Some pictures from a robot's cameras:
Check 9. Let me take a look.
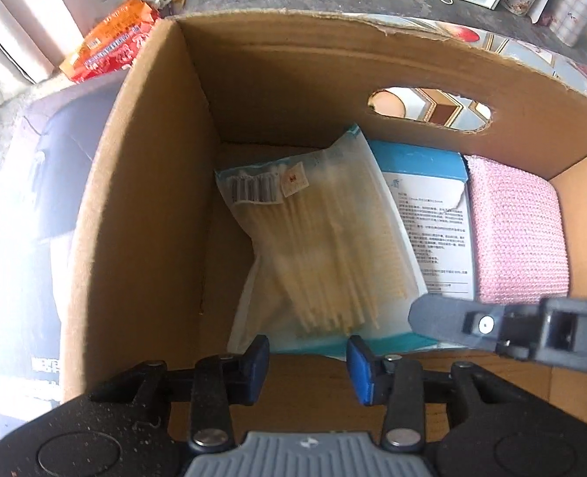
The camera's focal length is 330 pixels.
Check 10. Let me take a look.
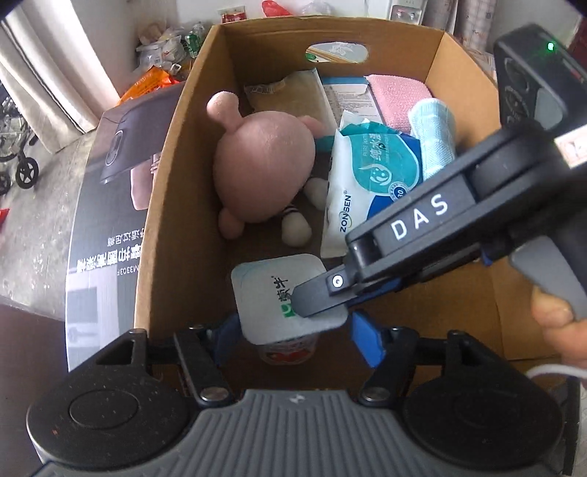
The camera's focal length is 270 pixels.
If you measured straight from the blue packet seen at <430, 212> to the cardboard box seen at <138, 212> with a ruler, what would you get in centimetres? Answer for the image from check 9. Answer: 17.0 cm
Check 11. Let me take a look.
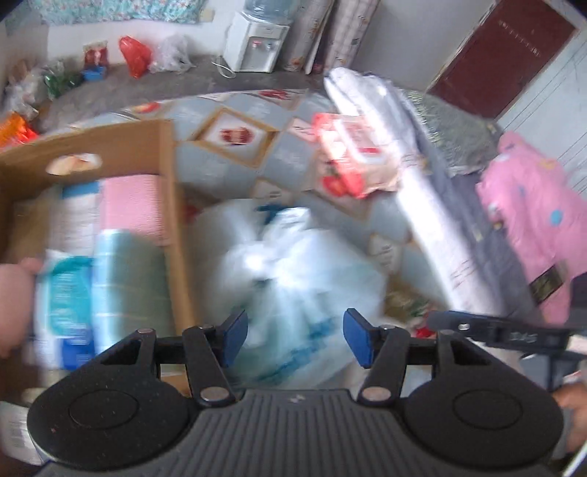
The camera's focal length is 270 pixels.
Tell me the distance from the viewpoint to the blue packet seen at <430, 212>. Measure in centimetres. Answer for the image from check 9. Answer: 19.8 cm
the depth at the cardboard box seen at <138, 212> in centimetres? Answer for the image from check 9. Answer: 12.3 cm
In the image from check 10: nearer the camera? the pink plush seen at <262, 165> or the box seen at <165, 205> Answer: the box
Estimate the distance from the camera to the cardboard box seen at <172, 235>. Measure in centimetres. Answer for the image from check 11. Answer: 20.1 cm
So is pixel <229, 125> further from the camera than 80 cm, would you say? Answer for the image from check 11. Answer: no
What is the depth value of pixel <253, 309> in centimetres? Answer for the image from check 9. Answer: 19.4 cm
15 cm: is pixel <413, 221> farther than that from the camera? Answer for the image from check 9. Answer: yes
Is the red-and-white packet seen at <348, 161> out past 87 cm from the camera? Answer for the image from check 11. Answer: no
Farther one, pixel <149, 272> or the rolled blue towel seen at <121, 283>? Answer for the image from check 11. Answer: pixel <149, 272>
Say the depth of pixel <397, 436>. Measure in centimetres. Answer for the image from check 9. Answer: 5.6 cm
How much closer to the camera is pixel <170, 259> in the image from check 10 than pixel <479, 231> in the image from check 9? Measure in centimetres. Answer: 6.0 cm
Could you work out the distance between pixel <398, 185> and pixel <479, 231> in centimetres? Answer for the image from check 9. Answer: 6.4 cm
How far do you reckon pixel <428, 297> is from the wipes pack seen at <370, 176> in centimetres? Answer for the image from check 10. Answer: 11.3 cm
